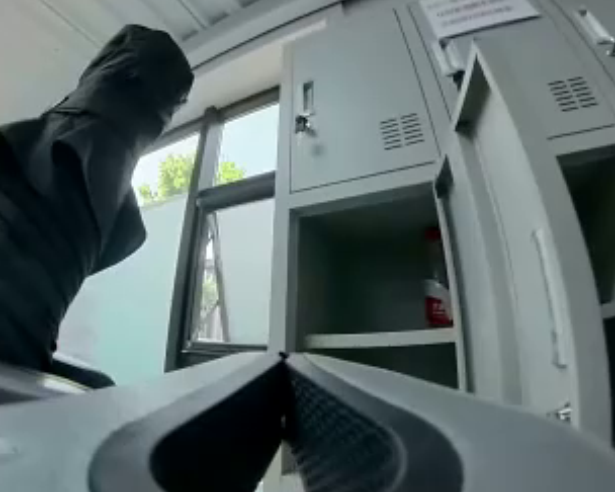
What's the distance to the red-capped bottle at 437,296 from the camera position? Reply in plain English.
I'd estimate 59.0 cm.
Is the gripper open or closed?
It looks closed.
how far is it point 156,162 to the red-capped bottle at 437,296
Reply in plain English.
Around 200.9 cm, point to point.
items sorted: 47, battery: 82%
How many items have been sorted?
47 items have been sorted.
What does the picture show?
A gripper's view looks up at grey lockers, some of them open, beside a window, with a dark hooded garment on the left.
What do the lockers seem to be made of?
The lockers seem to be made of grey painted metal.
